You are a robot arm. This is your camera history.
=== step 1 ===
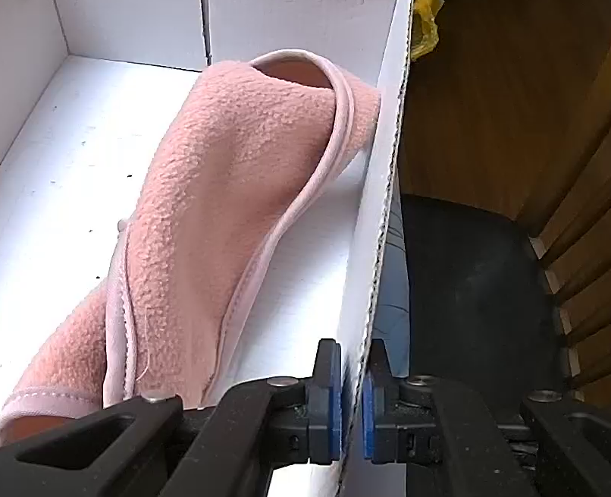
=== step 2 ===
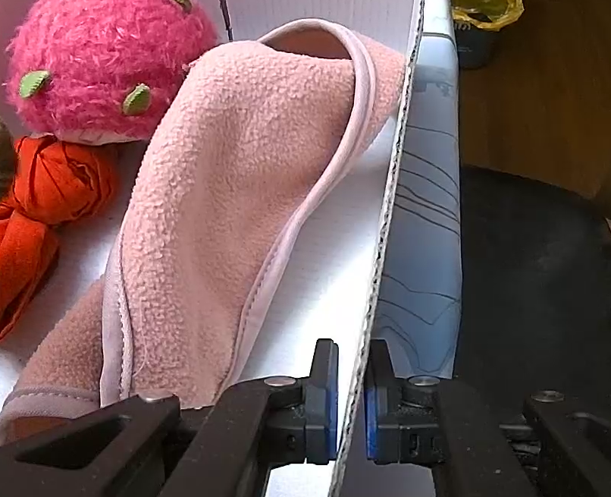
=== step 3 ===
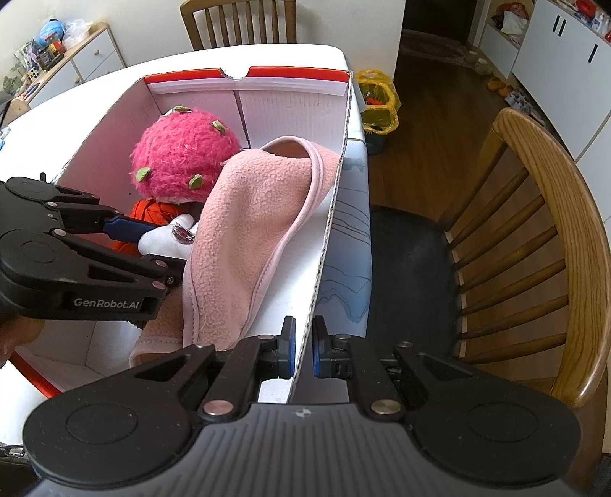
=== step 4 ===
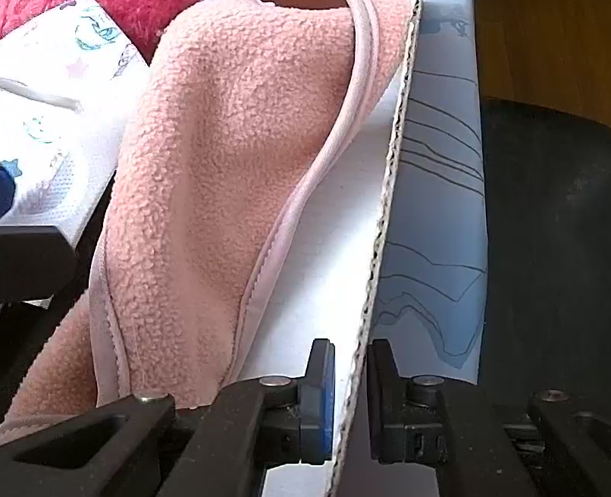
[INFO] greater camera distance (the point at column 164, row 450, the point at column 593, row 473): the point at column 164, row 450
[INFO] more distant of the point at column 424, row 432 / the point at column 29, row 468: the point at column 424, row 432
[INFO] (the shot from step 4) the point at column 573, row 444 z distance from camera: 69 millimetres
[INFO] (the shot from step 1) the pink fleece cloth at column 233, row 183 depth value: 204 millimetres
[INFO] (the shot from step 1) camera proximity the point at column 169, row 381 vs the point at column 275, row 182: the point at column 169, row 381
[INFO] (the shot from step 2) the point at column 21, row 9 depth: 243 millimetres
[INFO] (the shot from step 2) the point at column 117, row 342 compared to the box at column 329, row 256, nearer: the point at column 117, row 342
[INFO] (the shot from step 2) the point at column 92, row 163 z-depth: 222 millimetres
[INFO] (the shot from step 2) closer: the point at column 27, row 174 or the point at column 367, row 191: the point at column 27, row 174
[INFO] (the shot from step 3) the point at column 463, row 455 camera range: 35 millimetres
